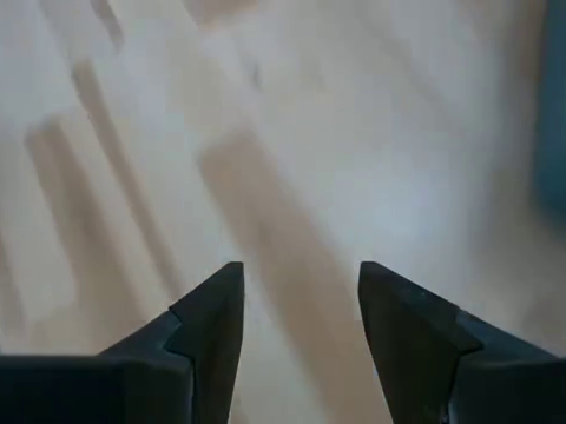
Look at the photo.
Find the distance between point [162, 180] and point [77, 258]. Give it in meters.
0.066 meters
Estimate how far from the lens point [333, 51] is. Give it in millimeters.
229 millimeters
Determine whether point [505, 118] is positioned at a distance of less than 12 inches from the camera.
yep
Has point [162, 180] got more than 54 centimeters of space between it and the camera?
nope
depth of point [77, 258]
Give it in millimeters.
214 millimeters
